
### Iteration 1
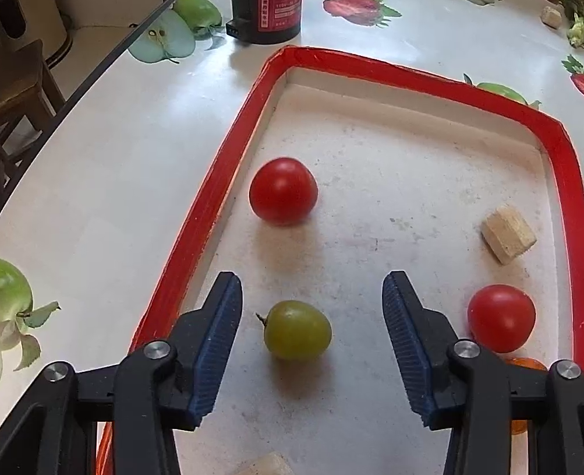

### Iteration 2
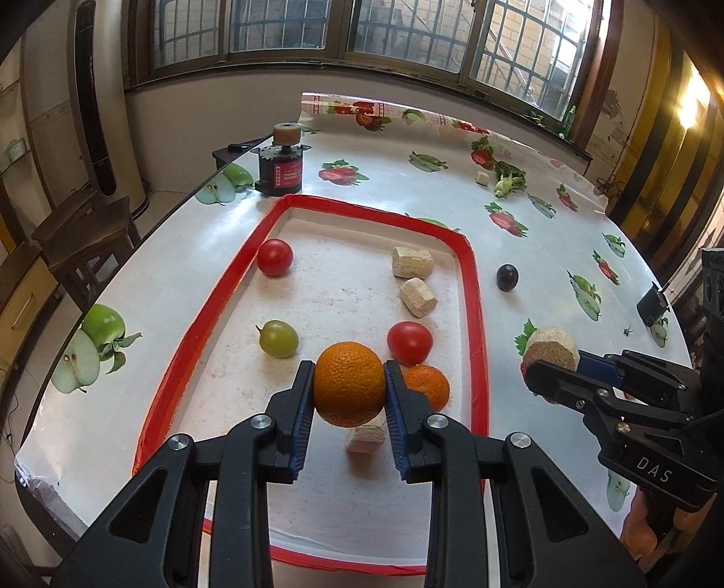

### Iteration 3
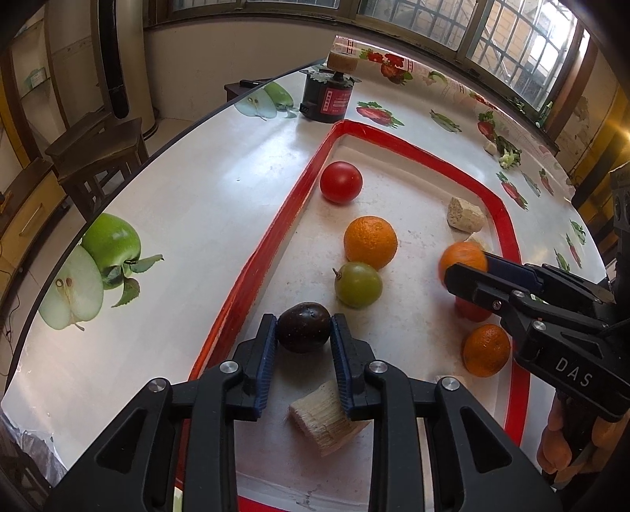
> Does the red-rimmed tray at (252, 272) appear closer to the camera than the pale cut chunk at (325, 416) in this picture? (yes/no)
No.
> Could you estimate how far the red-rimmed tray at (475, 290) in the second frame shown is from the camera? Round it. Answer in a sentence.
I'd say 23 cm.
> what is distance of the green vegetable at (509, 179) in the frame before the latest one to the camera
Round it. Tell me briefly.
Maybe 44 cm.
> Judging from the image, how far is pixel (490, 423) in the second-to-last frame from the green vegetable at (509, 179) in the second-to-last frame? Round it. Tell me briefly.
About 47 cm.
